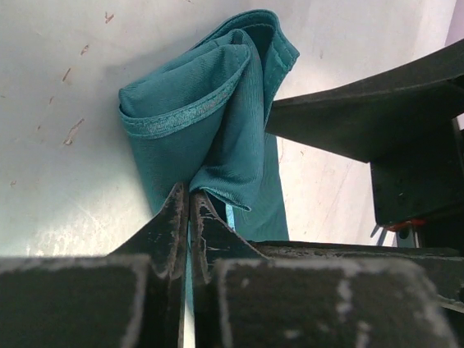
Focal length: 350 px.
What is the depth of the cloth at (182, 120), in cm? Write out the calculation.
Real size ≈ 6.0 cm
Endpoints: (122, 117), (264, 125)
Size in the image = √((264 − 122)² + (125 − 117)²) = 142 px
Depth = focal length × real size ÷ size in the image = 350 × 6.0 ÷ 142 = 14.8 cm
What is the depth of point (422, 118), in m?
0.16
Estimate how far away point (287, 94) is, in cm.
24.4
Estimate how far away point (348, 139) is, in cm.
17.8
